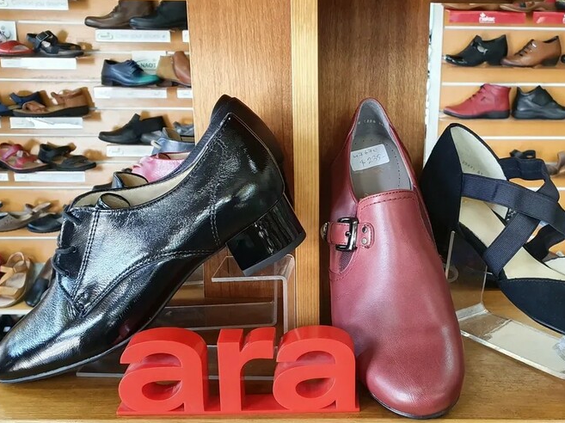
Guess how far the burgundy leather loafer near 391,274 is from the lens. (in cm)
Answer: 47.7 centimeters.
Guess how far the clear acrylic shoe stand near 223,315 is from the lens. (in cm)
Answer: 55.5 centimeters.
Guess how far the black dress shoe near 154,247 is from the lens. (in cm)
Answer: 46.1 centimeters.
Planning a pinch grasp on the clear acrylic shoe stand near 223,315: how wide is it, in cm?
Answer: 8.1 centimeters.
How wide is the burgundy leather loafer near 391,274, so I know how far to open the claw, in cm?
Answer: 7.4 centimeters.
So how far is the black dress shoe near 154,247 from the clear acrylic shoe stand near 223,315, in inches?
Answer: 4.5 inches.
